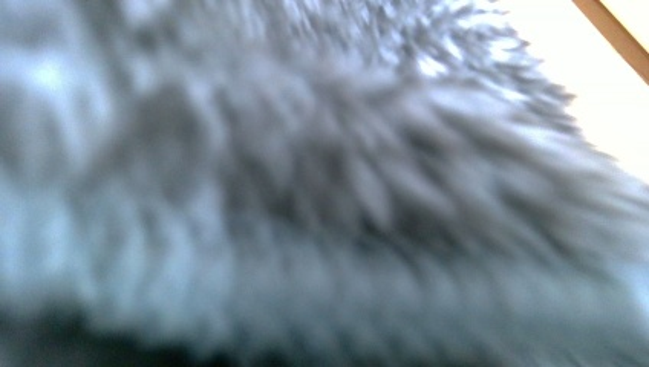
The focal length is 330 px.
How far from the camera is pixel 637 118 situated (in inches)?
4.94

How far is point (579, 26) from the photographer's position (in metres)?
0.14

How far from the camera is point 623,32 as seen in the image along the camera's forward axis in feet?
0.46

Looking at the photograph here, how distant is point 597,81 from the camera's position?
13.3 cm

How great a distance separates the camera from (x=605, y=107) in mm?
128

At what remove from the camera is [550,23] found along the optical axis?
0.479ft

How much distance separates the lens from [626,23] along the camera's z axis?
0.13 meters
